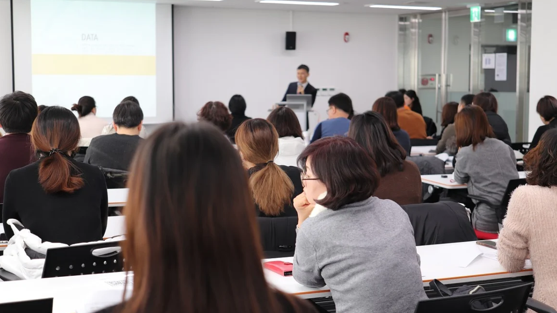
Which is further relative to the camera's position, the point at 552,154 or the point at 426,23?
the point at 426,23

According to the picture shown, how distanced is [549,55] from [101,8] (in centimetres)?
673

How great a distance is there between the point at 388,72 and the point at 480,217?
8.12 m

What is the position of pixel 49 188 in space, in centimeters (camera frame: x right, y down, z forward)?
(-108, 15, 290)

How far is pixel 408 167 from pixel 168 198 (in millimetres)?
3047

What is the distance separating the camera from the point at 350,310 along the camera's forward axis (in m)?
2.18

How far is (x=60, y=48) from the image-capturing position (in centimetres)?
989

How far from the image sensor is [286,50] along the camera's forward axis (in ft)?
38.7

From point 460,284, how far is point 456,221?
24.9 inches

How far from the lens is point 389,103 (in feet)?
21.4

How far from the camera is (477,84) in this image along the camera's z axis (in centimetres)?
1095

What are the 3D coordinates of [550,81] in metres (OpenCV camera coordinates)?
(3.26, -0.90, 7.41)

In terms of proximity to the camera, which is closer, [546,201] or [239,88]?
[546,201]

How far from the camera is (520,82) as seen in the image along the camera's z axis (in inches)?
397

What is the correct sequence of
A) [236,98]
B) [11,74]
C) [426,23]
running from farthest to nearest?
[426,23] → [11,74] → [236,98]

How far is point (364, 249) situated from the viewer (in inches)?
83.4

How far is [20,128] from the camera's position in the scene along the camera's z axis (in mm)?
4059

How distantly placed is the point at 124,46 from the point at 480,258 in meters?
8.45

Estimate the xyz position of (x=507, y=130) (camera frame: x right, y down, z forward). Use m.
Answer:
(2.58, -0.29, 6.98)

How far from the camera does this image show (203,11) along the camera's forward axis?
1104 cm

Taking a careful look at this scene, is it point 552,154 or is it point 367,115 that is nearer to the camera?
point 552,154

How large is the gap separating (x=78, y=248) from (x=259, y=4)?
867cm

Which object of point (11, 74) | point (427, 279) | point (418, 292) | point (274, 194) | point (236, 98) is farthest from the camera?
point (11, 74)
